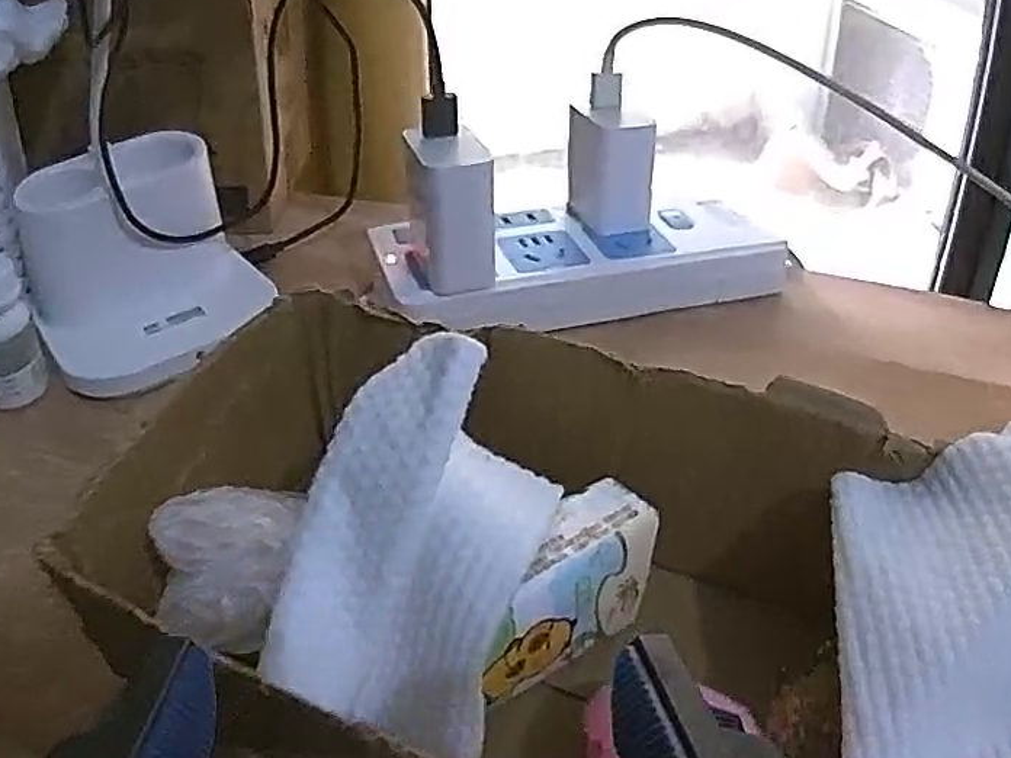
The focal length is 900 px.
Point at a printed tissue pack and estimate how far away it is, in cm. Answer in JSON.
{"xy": [575, 588], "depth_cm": 21.4}
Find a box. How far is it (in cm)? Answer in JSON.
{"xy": [365, 738], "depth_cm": 15.9}
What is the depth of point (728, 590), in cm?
25.8
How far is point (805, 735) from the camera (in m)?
0.188
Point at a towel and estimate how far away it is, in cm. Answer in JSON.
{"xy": [410, 543], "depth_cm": 20.3}
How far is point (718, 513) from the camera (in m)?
0.247
